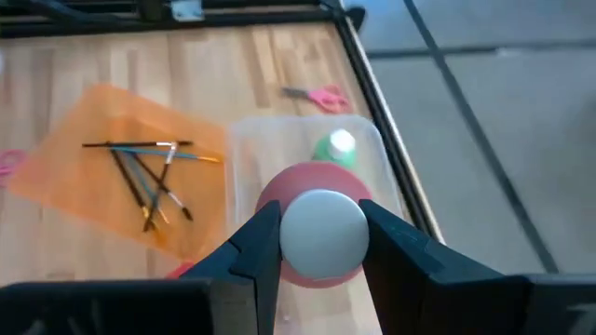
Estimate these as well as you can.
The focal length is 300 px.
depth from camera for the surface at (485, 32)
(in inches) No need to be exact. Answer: 85 inches
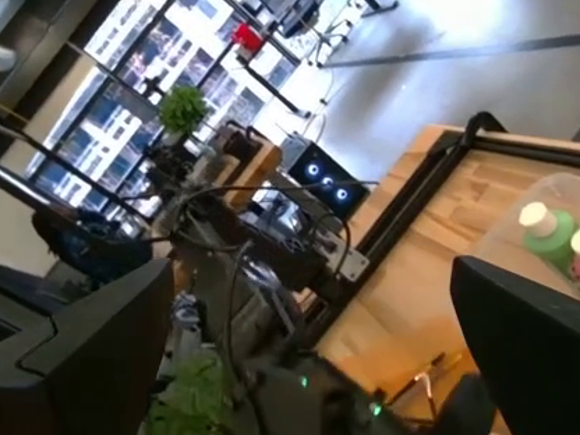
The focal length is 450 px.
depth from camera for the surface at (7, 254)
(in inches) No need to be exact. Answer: 162 inches
